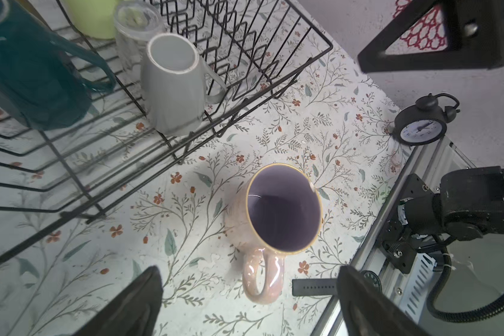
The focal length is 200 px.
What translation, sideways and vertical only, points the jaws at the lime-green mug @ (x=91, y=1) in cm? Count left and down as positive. (+20.3, -14.3)
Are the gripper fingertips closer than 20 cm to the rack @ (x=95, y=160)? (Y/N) N.
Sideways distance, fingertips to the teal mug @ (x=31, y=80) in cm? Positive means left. +20.3
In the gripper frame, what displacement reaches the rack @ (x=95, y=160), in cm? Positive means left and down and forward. (+21.0, +3.1, +17.7)
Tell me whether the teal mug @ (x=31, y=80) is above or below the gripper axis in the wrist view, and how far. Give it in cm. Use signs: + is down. -6.8
